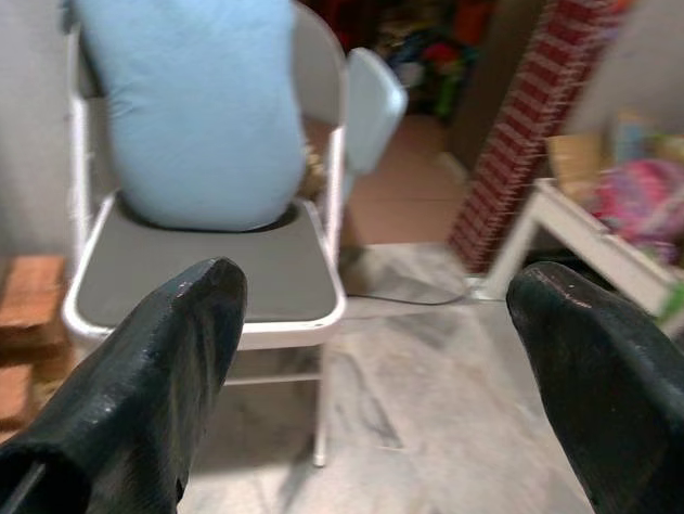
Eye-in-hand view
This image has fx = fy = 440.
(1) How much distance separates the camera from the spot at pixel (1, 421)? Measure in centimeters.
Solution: Approximately 64.8cm.
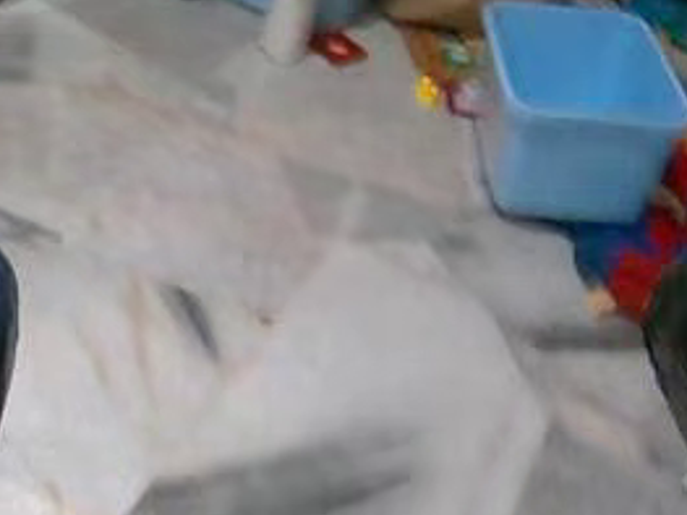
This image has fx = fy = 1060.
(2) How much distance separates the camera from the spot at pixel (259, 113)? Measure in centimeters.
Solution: Approximately 142.0cm.
